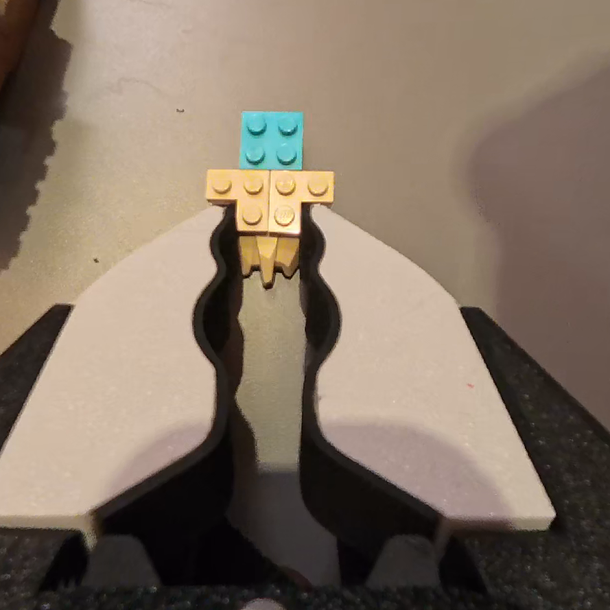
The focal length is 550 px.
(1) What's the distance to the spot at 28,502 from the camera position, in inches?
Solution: 2.5 in
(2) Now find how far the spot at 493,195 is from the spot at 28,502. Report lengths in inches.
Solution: 5.4 in
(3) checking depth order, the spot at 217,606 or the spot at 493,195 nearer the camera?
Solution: The spot at 217,606
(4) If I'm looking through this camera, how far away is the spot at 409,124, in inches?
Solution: 6.2 in
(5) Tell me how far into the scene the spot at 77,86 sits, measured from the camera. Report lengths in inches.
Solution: 5.8 in
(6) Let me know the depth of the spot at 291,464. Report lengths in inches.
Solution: 5.5 in
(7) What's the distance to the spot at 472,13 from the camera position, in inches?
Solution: 6.6 in
